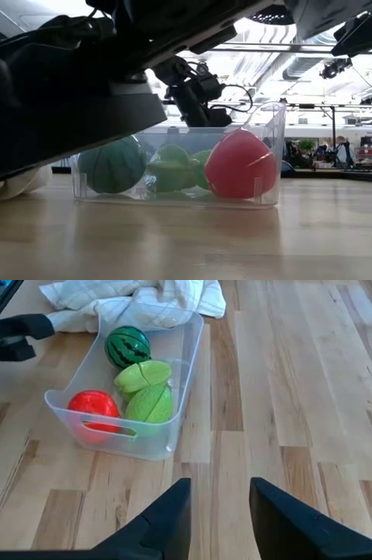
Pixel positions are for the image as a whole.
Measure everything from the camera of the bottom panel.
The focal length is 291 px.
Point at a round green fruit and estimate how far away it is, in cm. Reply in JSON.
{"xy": [126, 345], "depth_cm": 37.9}
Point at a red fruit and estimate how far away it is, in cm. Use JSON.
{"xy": [93, 408], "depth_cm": 30.4}
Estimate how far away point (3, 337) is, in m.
0.30
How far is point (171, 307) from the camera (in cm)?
45.9
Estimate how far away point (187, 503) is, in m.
0.09
